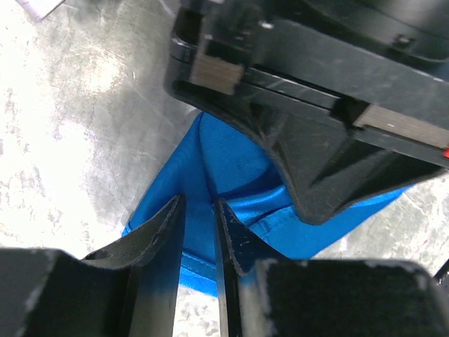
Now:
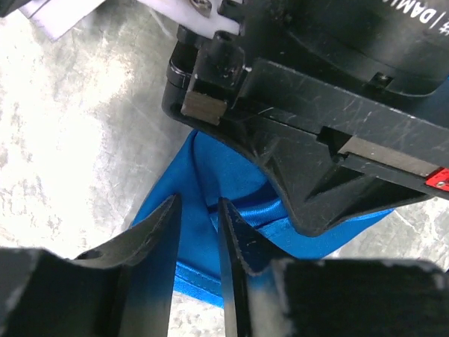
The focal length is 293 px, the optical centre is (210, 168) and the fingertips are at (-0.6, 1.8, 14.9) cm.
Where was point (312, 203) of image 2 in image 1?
[317, 189]
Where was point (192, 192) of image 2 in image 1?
[198, 179]
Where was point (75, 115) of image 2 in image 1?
[74, 101]
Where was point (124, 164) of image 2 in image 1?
[126, 152]
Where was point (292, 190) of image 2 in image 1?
[297, 176]
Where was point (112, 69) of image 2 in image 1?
[112, 51]
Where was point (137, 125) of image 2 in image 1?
[139, 110]
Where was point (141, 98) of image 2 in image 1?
[142, 81]
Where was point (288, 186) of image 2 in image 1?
[292, 172]
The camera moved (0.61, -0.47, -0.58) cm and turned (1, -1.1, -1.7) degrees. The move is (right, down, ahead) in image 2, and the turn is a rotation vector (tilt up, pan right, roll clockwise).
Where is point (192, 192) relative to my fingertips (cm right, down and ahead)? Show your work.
Same point in image 1: (198, 179)
Lens distortion: small
With the camera's turn undone = (198, 179) rotated by (-1, 1.1, 1.7) degrees = (203, 184)
Disparity in x = 203 - 192 = 11 px
Pixels from centre = 203 - 210 = -7 px
Depth = (focal length × move right - pixels from centre × move ahead) / disparity = (293 × 0.61 - (-7) × (-0.58)) / 11 = (178.73 - 4.06) / 11 = 174.67 / 11 = 15.9 cm
Right of the camera = (x - centre x) × depth / focal length = (192 - 210) × 15.9 / 293 = -1.0 cm
Down from the camera = (y - centre y) × depth / focal length = (192 - 168) × 15.9 / 293 = 1.3 cm
Offset = (right, down, depth) - fingertips = (-1.0, 1.3, 15.9) - (-0.6, 1.8, 14.9) = (-0.4, -0.5, 1.0) cm
Between the fingers? maybe
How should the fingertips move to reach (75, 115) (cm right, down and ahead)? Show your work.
Same point in image 1: (74, 101)
Lens distortion: small
With the camera's turn undone = (74, 101) rotated by (-1, 1.1, 1.7) degrees = (83, 103)
Disparity in y = 103 - 115 = -12 px
Pixels from centre = 103 - 168 = -65 px
Depth = (focal length × move down - pixels from centre × move ahead) / disparity = (293 × (-0.47) - (-65) × (-0.58)) / (-12) = (-137.71 - 37.7) / (-12) = -175.41 / (-12) = 14.6 cm
Right of the camera = (x - centre x) × depth / focal length = (75 - 210) × 14.6 / 293 = -6.7 cm
Down from the camera = (y - centre y) × depth / focal length = (115 - 168) × 14.6 / 293 = -2.6 cm
Offset = (right, down, depth) - fingertips = (-6.7, -2.6, 14.6) - (-0.6, 1.8, 14.9) = (-6.1, -4.4, -0.3) cm
Between the fingers? no
